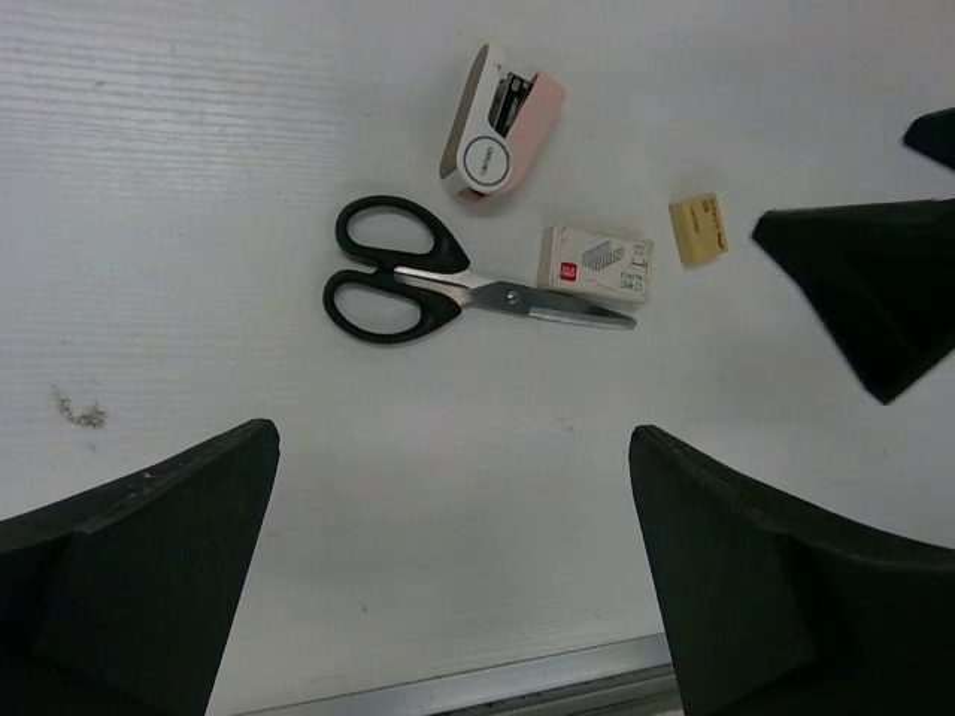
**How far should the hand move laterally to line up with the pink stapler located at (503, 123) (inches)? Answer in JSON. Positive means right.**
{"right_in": 0.7}

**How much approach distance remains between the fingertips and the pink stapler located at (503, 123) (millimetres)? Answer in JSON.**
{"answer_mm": 162}

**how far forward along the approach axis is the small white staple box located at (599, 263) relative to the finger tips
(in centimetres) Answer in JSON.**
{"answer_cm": 13.3}

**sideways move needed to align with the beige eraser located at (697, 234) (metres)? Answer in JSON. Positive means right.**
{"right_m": 0.120}

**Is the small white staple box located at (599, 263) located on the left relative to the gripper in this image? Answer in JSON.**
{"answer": false}

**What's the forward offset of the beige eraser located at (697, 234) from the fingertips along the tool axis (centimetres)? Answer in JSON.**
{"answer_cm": 16.0}

